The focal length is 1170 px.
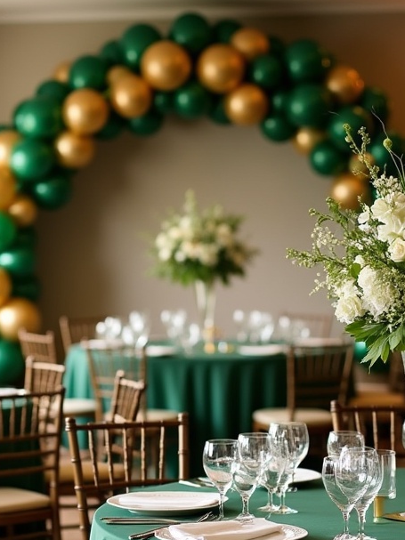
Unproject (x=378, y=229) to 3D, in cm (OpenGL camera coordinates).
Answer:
(43, 10, -289)

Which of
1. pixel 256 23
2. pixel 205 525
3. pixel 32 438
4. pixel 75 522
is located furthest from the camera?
pixel 256 23

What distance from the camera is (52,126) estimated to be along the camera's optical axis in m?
8.83

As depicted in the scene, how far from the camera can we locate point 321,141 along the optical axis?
349 inches

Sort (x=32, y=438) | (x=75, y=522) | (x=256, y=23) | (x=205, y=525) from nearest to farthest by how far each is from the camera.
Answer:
(x=205, y=525) < (x=32, y=438) < (x=75, y=522) < (x=256, y=23)

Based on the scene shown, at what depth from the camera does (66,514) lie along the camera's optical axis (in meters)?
6.91

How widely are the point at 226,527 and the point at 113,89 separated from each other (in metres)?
6.51

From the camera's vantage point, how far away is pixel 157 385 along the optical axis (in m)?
7.08

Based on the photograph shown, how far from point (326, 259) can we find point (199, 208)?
22.6 ft

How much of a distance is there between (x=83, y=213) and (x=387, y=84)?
109 inches

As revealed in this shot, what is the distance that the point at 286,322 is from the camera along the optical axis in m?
8.11

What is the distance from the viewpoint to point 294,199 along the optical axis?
9.84 meters

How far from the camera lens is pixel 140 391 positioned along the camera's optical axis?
183 inches

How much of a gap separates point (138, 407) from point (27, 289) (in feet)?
15.3

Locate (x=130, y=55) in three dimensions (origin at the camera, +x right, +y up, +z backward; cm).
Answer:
(-54, 161, -887)

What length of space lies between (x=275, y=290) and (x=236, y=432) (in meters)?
2.93

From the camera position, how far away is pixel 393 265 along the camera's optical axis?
2876 mm

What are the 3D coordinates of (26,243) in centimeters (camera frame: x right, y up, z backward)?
(-136, 21, -901)

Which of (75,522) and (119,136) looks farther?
(119,136)

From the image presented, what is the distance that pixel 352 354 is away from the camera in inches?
282

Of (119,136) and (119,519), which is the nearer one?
(119,519)

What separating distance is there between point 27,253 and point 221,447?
20.5 feet

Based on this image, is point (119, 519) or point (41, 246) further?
point (41, 246)
